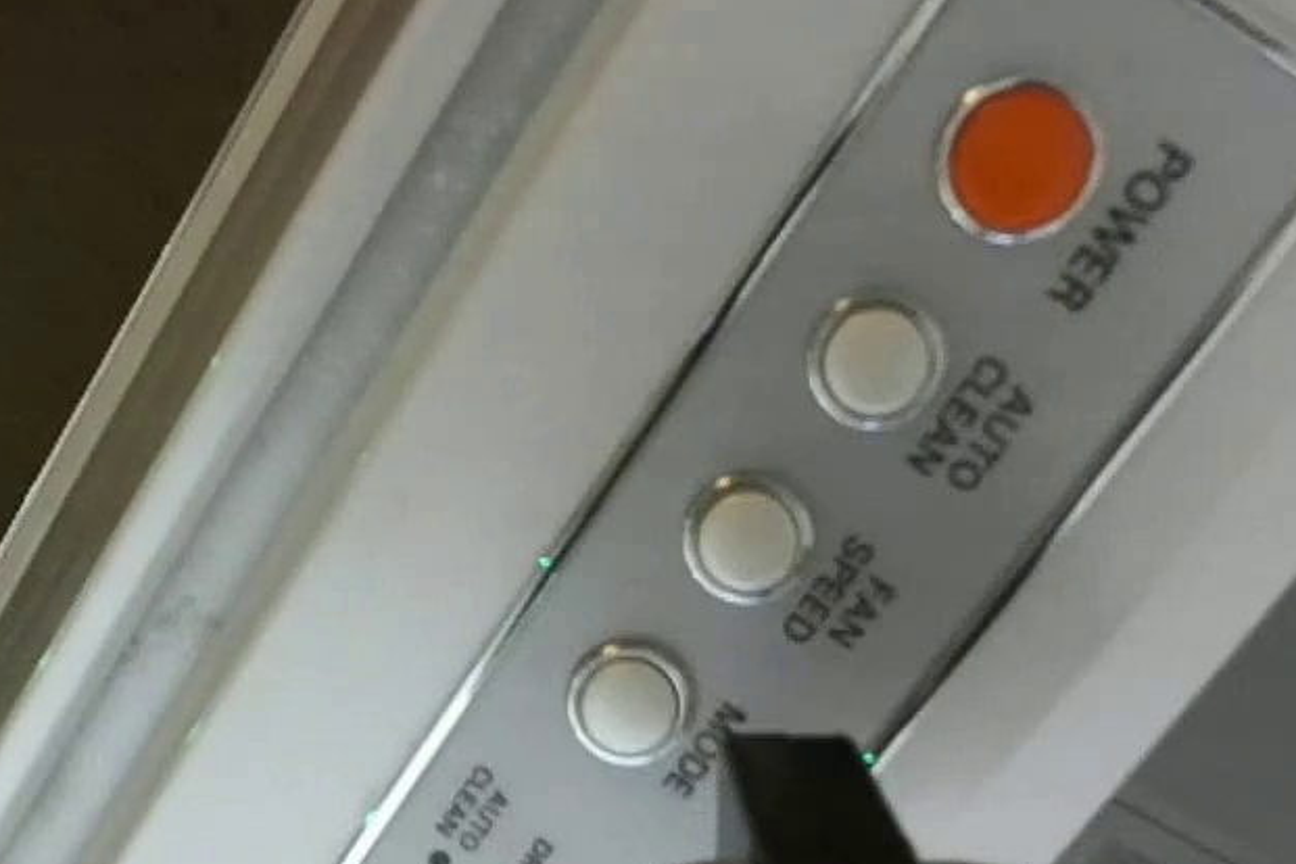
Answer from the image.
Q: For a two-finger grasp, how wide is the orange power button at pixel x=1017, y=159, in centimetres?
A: 2
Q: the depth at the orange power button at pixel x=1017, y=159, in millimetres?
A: 169
